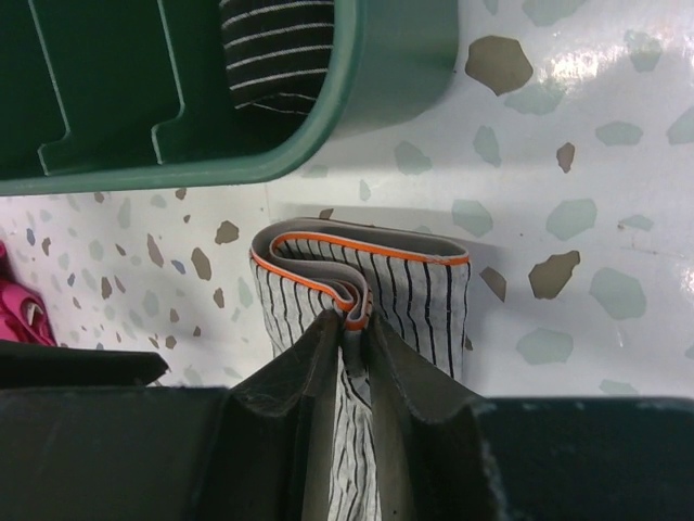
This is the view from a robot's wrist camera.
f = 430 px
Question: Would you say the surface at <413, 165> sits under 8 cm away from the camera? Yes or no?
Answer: no

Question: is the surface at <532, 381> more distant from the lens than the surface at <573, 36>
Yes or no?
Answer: yes

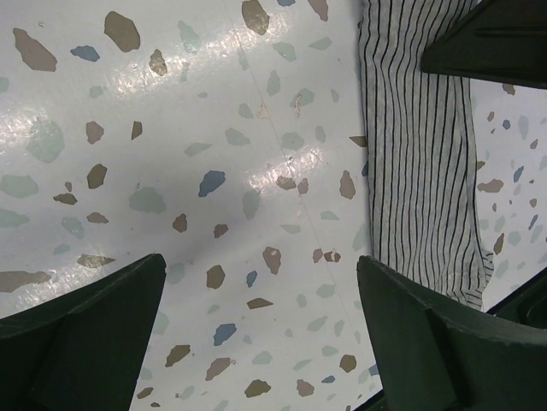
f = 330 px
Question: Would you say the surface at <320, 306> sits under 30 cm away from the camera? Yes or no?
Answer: yes

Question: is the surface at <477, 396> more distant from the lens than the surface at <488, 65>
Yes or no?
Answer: no

